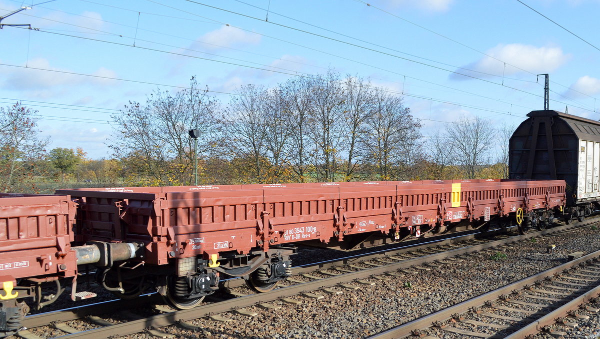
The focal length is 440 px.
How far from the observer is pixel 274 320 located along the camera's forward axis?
6496mm

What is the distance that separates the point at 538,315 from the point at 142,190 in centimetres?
778

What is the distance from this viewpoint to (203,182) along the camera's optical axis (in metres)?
21.6

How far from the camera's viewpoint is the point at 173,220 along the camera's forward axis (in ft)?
19.7

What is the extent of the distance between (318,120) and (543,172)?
11.0 meters

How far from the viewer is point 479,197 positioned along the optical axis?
1213 cm

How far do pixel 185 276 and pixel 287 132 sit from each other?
17.3 meters

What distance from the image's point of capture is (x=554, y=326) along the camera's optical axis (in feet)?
20.9

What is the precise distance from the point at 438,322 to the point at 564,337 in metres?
1.64

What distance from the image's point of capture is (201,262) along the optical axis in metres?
6.38

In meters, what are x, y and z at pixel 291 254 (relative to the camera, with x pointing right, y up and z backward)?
(-0.16, -1.51, -7.84)

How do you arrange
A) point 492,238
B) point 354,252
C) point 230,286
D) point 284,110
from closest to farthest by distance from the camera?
1. point 230,286
2. point 354,252
3. point 492,238
4. point 284,110

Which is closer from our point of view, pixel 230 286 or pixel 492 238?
pixel 230 286

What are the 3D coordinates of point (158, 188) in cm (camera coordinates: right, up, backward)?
(-314, -41, -972)

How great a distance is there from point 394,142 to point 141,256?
20.4 m

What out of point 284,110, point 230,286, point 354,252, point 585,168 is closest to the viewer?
point 230,286

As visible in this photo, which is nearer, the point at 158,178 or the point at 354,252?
the point at 354,252

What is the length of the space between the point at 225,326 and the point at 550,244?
11.5 meters

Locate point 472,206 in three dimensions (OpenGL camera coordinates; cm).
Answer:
(462, -99, -1175)

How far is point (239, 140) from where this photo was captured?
893 inches

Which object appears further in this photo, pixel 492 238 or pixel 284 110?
pixel 284 110

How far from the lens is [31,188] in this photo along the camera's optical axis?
16.8m

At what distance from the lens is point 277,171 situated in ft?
74.9
